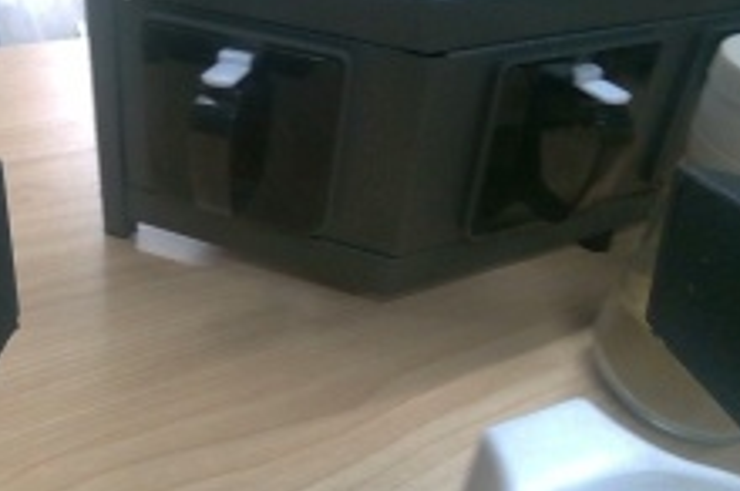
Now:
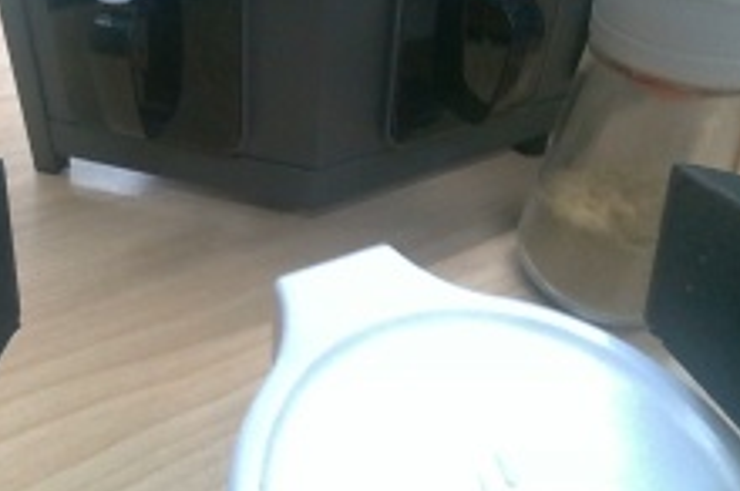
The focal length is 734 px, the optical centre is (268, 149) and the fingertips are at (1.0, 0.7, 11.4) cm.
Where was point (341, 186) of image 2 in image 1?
[415, 273]
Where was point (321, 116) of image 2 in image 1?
[408, 206]
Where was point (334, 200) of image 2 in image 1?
[407, 286]
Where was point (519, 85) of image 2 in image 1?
[602, 187]
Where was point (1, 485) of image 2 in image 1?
out of view
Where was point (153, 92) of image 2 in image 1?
[237, 169]
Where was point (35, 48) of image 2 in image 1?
[122, 117]
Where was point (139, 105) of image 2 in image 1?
[231, 185]
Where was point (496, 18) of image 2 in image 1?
[583, 121]
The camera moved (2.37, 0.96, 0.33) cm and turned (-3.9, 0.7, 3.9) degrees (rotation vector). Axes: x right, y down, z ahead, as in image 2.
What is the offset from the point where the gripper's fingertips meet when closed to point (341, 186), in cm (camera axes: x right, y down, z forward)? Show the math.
In image 1: (415, 273)
Lens distortion: small
Corrected for the turn = (415, 273) rotated by (3.9, -0.7, -3.9) degrees = (411, 212)
Shift in x = 411 - 341 = 70 px
Pixels from centre = 411 - 268 = 143 px
Depth = (focal length * move right - pixels from centre * move ahead) / shift = (734 * 2.37 - 143 * 0.33) / 70 = (1739.58 - 47.19) / 70 = 1692.39 / 70 = 24.2 cm
Right of the camera = (x - centre x) * depth / focal length = (341 - 268) * 24.2 / 734 = 2.4 cm
Down from the camera = (y - centre y) * depth / focal length = (186 - 149) * 24.2 / 734 = 1.2 cm
Offset = (right, down, depth) - fingertips = (2.4, 1.2, 24.2) - (1.0, 0.7, 11.4) = (1.4, 0.5, 12.8) cm
Between the fingers? no
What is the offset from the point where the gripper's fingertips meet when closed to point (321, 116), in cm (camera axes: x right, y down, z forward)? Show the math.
In image 1: (408, 206)
Lens distortion: small
Corrected for the turn = (408, 206) rotated by (3.9, -0.7, -3.9) degrees = (400, 147)
Shift in x = 400 - 321 = 79 px
Pixels from centre = 400 - 268 = 132 px
Depth = (focal length * move right - pixels from centre * move ahead) / shift = (734 * 2.37 - 132 * 0.33) / 79 = (1739.58 - 43.56) / 79 = 1696.02 / 79 = 21.5 cm
Right of the camera = (x - centre x) * depth / focal length = (321 - 268) * 21.5 / 734 = 1.6 cm
Down from the camera = (y - centre y) * depth / focal length = (116 - 149) * 21.5 / 734 = -1.0 cm
Offset = (right, down, depth) - fingertips = (1.6, -1.0, 21.5) - (1.0, 0.7, 11.4) = (0.6, -1.7, 10.1) cm
Between the fingers? no
